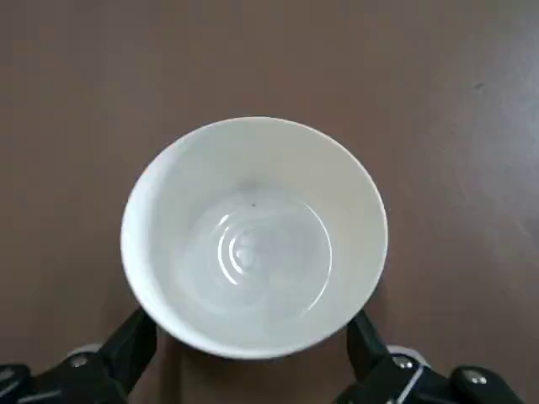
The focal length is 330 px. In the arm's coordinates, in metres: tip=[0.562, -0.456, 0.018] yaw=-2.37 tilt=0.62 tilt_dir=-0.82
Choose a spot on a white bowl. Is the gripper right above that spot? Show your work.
White bowl: pixel (255, 225)
Spot straight below the gripper: (254, 314)
Error right in the image: about -0.001 m
Error up in the image: about 0.051 m
Image right, in the arm's axes = (cos(yaw), sin(yaw)) = (cos(-2.37), sin(-2.37)) = (-0.717, -0.697)
Image up, in the arm's axes = (-sin(yaw), cos(yaw)) = (0.697, -0.717)
Move = error right * image right + error up * image up = -0.001 * (-0.717, -0.697) + 0.051 * (0.697, -0.717) = (0.036, -0.036) m
New position = tip + move = (0.562, -0.456) + (0.036, -0.036) = (0.598, -0.492) m
Distance to move = sqrt(0.036^2 + (-0.036)^2) = 0.051 m
Lined up (within 0.02 m)? 0.051 >= 0.02, so no
